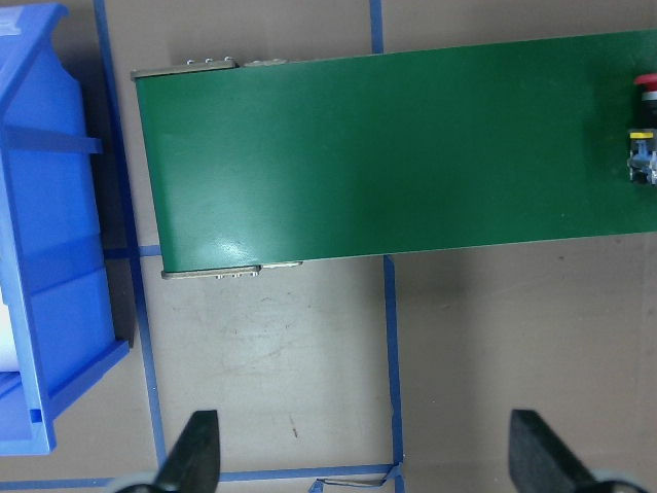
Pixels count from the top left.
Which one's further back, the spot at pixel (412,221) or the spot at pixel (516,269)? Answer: spot at pixel (516,269)
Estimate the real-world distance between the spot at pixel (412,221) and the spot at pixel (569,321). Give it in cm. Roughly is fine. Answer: 20
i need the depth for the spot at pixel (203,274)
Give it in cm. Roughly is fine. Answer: 38
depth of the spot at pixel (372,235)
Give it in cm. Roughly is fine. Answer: 37
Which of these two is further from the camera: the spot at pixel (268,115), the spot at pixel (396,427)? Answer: spot at pixel (396,427)
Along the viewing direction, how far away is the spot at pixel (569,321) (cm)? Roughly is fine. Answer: 45
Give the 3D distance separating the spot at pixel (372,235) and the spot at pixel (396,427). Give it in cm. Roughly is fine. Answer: 22
